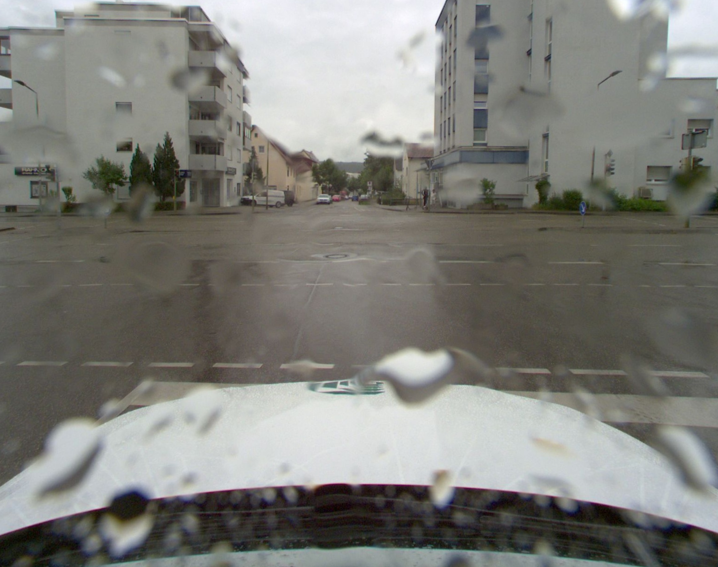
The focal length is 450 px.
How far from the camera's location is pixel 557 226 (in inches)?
861

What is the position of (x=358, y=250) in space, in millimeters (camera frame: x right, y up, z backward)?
(-49, 1106, -14685)

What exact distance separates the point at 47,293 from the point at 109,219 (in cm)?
1356

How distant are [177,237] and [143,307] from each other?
11.7 meters

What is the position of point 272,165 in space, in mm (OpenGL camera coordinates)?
(-12841, 17044, -63972)

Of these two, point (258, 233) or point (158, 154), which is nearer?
point (258, 233)

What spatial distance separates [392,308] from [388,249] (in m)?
8.00

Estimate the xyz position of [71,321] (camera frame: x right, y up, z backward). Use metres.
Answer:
(-4.16, -0.53, -6.52)

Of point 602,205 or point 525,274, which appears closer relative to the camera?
point 525,274

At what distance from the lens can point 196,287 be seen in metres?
9.13

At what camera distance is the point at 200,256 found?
13.8 metres

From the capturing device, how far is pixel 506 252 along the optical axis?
1426cm

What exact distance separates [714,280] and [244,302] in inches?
382

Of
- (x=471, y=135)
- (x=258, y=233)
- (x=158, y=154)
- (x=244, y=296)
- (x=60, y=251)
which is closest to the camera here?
(x=244, y=296)

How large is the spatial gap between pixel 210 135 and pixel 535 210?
82.6 ft

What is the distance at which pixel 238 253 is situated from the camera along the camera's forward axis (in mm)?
14235

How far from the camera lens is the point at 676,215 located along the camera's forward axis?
27172mm

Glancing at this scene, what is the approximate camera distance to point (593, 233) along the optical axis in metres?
18.8

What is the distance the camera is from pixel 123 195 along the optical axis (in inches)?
1354

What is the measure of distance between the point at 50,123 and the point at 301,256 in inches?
1364

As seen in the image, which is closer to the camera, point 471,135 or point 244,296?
point 244,296

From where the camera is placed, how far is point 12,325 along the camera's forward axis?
6282 mm

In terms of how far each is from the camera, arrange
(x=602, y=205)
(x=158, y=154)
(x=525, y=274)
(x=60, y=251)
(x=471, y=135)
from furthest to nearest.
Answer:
1. (x=471, y=135)
2. (x=158, y=154)
3. (x=602, y=205)
4. (x=60, y=251)
5. (x=525, y=274)
